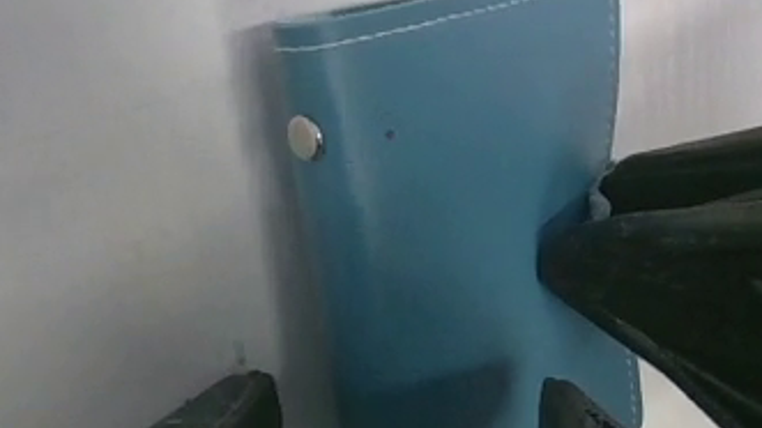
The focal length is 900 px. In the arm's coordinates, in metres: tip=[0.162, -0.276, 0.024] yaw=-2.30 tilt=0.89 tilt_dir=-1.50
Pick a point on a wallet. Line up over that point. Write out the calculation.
Wallet: pixel (452, 109)
Going straight down, the gripper lands at: (394, 383)
Offset right in the picture: about 0.012 m
Offset up in the picture: about 0.045 m
Picture right, in the arm's axes = (cos(yaw), sin(yaw)) = (cos(-2.30), sin(-2.30)) = (-0.666, -0.746)
Picture up, in the arm's axes = (-sin(yaw), cos(yaw)) = (0.746, -0.666)
Move = offset right * picture right + offset up * picture up = 0.012 * (-0.666, -0.746) + 0.045 * (0.746, -0.666) = (0.026, -0.039) m
Target = tip + move = (0.162, -0.276) + (0.026, -0.039) = (0.188, -0.315) m
Length of the move = sqrt(0.026^2 + (-0.039)^2) = 0.047 m
Already lined up (within 0.02 m)? 0.047 >= 0.02, so no
